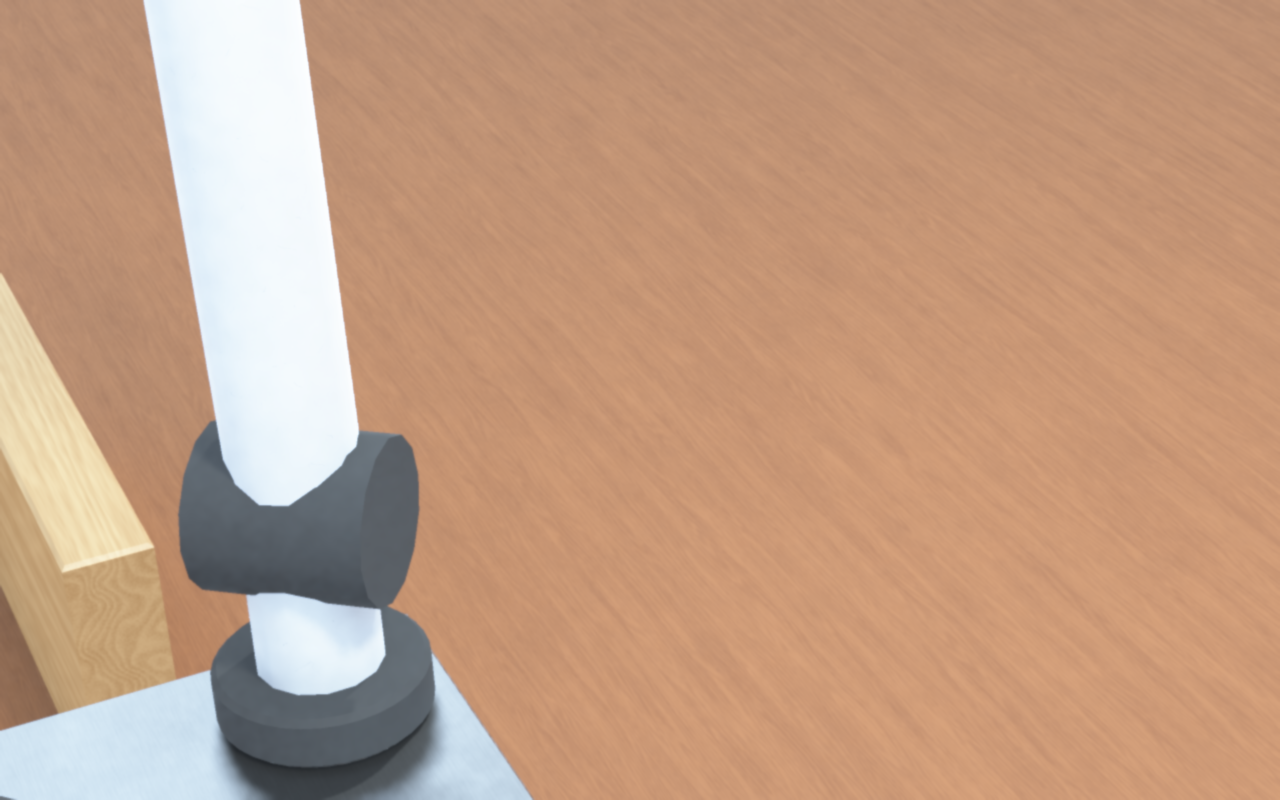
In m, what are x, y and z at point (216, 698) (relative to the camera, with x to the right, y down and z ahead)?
(-0.250, 0.176, 1.571)

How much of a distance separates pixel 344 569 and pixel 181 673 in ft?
4.108

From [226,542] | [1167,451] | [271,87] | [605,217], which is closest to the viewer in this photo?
[271,87]

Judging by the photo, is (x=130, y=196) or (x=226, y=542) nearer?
(x=226, y=542)

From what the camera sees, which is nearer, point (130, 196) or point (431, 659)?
point (431, 659)

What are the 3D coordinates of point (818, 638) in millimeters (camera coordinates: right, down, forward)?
(180, 241, 2692)

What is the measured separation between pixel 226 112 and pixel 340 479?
23.5 cm

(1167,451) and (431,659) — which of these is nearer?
(431,659)

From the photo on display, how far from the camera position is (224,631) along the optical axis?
108.37 inches

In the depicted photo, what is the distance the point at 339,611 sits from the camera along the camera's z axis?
5.042 feet

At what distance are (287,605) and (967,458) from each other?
1558mm

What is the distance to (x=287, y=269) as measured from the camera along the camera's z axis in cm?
141.5

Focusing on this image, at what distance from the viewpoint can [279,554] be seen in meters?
1.496

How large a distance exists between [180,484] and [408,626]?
1.445m

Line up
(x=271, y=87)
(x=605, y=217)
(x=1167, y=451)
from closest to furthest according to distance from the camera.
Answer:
(x=271, y=87)
(x=1167, y=451)
(x=605, y=217)

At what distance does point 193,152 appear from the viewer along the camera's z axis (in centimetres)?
137.9

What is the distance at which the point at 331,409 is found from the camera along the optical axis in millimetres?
1474

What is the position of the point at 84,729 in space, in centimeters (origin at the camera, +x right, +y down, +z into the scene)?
(-33.3, 19.8, 159.9)

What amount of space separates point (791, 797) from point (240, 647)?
97.6 cm

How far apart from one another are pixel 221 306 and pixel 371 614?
0.754 feet

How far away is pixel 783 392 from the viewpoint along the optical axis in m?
3.124

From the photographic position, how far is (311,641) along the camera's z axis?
1.540 meters

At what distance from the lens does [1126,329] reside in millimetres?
3217
